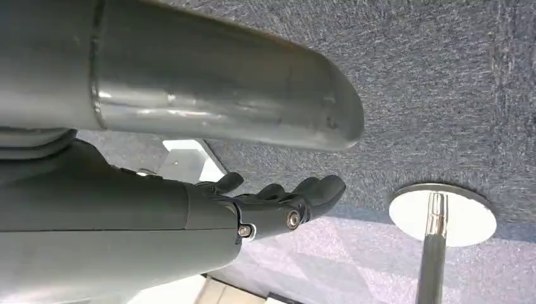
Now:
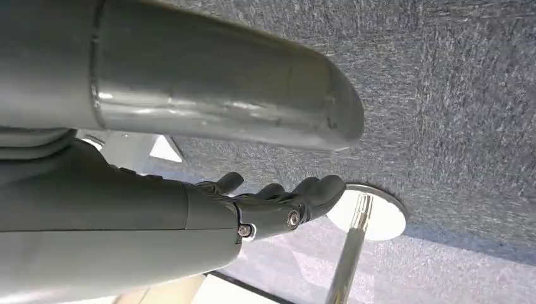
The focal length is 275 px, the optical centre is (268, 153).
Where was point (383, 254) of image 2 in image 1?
[469, 262]
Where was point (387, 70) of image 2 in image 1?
[452, 44]
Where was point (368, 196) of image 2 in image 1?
[441, 194]
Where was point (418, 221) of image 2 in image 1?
[512, 219]
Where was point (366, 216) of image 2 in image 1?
[443, 219]
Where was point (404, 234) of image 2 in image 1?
[495, 236]
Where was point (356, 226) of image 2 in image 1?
[433, 232]
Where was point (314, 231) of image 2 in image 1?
[380, 242]
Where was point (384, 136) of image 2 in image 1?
[455, 122]
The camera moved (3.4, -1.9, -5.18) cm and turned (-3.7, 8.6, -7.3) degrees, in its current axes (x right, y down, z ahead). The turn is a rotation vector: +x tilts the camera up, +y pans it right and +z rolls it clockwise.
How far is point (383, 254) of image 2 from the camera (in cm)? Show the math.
Same point in image 1: (469, 262)
Lens distortion: small
With the camera's turn undone = (469, 262) rotated by (3.7, -8.6, 7.3) degrees = (396, 253)
Parallax in x = 396 - 383 = 13 px
Pixels from centre = 396 - 268 = 128 px
Depth = (focal length × move right - pixels from centre × move ahead) / parallax = (275 × 3.4 - 128 × (-5.18)) / 13 = (935 - (-663.04)) / 13 = 1598.04 / 13 = 122.9 cm
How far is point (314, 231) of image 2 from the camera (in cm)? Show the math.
Same point in image 1: (380, 242)
Lens distortion: small
With the camera's turn undone = (380, 242) rotated by (3.7, -8.6, 7.3) degrees = (323, 229)
Parallax in x = 323 - 314 = 9 px, too small to triangulate
Depth by eye ≈ 132.8 cm
